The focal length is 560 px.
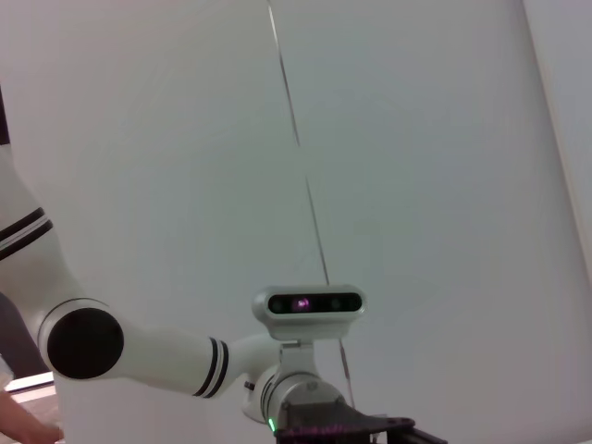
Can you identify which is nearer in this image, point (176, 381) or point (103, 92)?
point (176, 381)

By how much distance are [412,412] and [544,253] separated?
0.975 feet

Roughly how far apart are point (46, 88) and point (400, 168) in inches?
19.63

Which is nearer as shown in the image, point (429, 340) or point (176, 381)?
point (176, 381)

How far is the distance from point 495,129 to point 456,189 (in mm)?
104

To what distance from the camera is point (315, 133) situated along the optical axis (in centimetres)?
79.1

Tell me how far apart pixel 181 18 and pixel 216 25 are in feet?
0.16

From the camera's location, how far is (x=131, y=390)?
774 millimetres

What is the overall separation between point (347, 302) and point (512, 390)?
1.432 ft

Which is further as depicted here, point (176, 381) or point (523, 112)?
point (523, 112)

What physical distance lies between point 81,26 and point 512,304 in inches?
28.17

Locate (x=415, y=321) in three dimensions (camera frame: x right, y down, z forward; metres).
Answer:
(0.162, 0.140, 0.802)

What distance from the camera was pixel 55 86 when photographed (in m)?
0.76

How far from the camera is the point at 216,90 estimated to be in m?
0.78

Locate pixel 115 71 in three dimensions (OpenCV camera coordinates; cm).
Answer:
(-25.5, -20.7, 76.9)

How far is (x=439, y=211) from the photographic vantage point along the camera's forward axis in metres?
0.81

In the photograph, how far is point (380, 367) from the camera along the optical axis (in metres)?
0.80

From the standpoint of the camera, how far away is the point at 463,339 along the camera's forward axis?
0.81 meters

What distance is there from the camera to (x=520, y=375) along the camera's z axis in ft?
2.66

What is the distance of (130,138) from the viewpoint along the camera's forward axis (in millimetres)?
770

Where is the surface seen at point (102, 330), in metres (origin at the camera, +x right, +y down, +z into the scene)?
(-0.161, 0.086, 0.453)
